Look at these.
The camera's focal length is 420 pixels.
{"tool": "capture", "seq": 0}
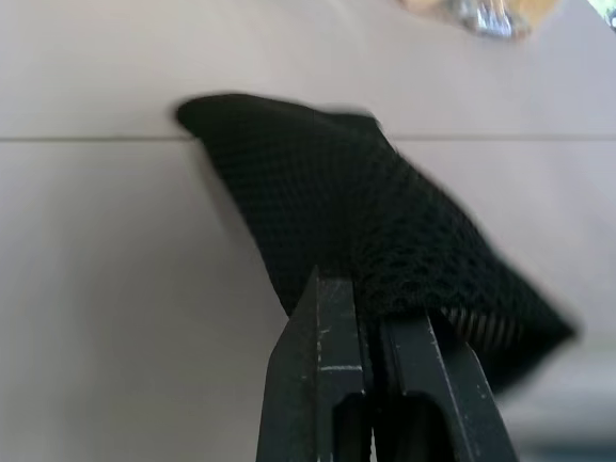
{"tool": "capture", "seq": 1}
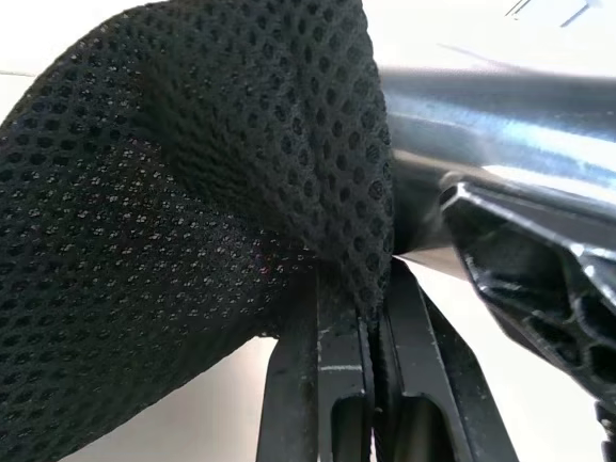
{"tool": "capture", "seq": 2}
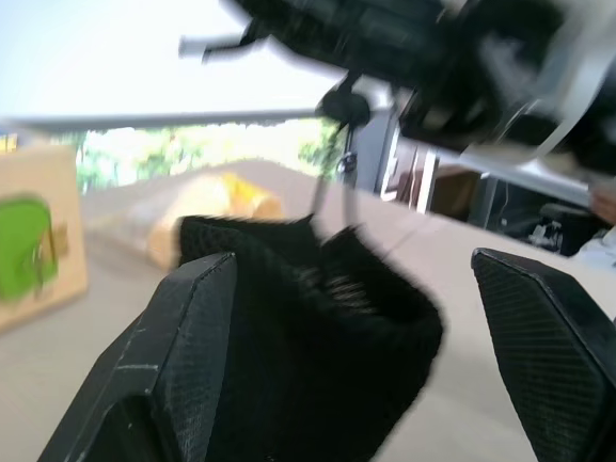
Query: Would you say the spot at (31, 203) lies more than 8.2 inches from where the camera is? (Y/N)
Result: Y
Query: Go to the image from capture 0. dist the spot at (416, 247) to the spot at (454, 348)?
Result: roughly 0.9 inches
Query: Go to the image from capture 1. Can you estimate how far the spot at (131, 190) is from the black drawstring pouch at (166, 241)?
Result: 0.6 inches
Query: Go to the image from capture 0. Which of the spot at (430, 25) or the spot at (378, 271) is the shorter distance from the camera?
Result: The spot at (378, 271) is closer to the camera.
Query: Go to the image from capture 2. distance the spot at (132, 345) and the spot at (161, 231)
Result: I'd say 13.3 inches.
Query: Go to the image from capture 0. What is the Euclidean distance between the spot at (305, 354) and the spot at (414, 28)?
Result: Close to 12.4 inches.
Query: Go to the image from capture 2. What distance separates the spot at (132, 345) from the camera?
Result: It's 2.5 inches away.
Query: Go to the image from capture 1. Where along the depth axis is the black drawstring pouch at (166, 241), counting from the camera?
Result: Roughly 4.0 inches from the viewpoint.
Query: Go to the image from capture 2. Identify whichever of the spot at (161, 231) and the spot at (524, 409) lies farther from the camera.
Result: It's the spot at (161, 231).
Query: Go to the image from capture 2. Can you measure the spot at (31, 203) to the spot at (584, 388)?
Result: My estimate is 12.6 inches.
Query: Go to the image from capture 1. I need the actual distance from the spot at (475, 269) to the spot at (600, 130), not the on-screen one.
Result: I get 1.3 inches.
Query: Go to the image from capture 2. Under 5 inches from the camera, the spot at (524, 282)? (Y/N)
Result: Y
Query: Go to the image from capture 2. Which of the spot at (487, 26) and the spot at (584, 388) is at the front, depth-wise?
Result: The spot at (584, 388), by the look of it.
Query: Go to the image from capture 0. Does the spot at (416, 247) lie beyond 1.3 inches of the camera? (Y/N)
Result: Y
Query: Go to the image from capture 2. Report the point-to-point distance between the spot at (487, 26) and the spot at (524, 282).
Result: About 3.5 inches apart.
